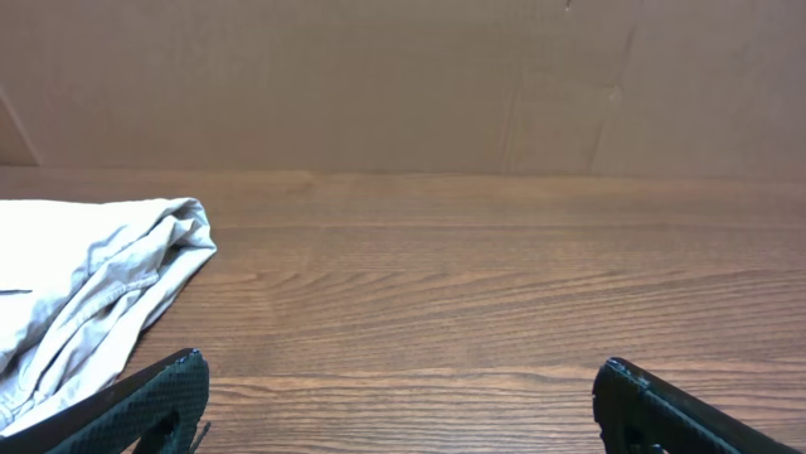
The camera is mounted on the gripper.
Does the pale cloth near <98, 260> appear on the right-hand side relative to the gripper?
nope
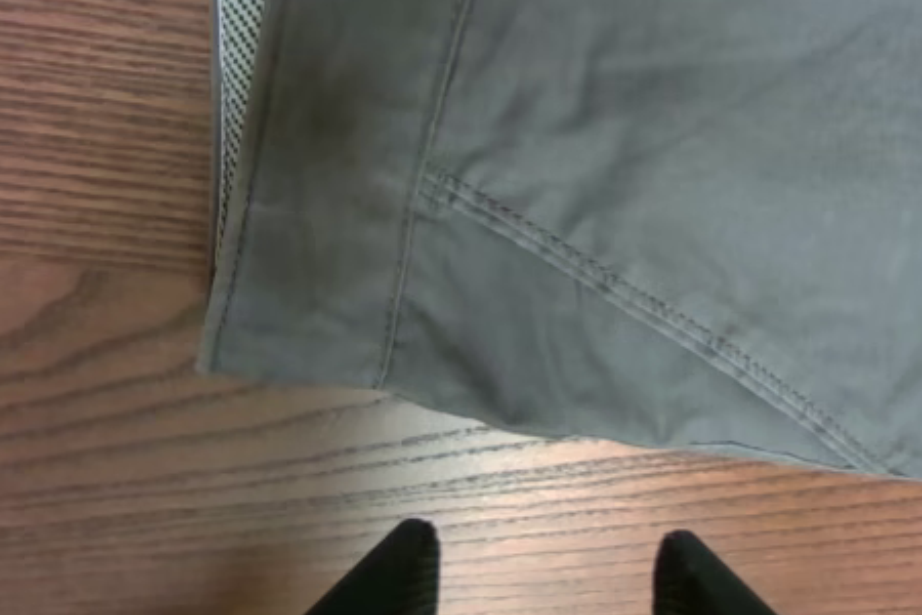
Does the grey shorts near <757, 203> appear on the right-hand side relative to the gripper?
yep
